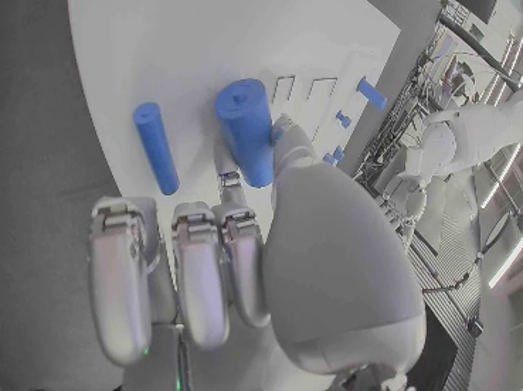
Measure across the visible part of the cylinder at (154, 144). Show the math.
Real size ≈ 5.0 cm
Edge pixels: (143, 103), (168, 195)
Apparent size = √((168 - 143)² + (195 - 103)²) = 95 px
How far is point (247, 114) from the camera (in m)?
0.103
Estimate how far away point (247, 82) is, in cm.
11.5
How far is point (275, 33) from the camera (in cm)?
11.6
